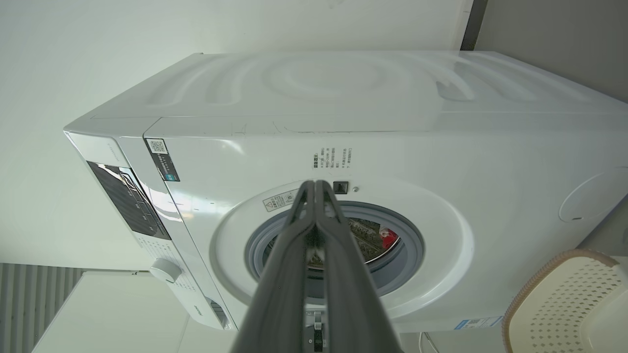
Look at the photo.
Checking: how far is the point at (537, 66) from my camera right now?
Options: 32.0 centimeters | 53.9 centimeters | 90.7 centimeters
53.9 centimeters
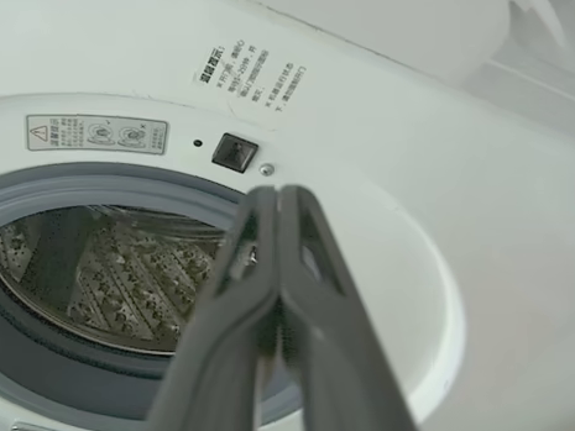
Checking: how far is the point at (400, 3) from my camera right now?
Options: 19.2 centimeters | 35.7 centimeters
35.7 centimeters
